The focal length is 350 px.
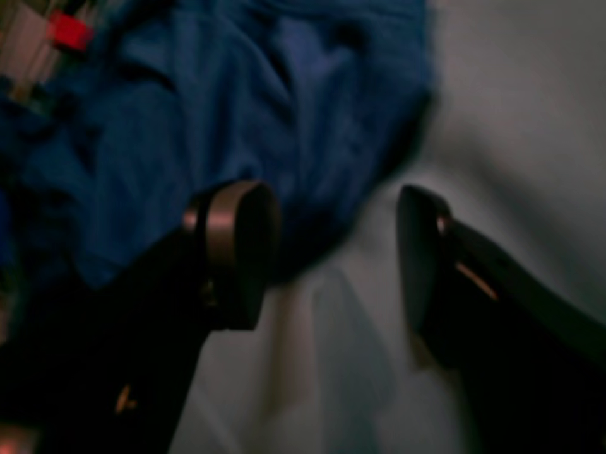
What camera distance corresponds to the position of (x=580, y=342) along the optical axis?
0.05 metres

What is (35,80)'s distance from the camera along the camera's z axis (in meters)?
0.51

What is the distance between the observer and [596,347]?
4.8 cm

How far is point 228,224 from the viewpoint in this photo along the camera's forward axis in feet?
0.27

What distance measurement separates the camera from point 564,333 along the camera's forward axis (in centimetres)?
5.2

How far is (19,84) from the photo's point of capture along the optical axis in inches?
21.98

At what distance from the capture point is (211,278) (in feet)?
0.28
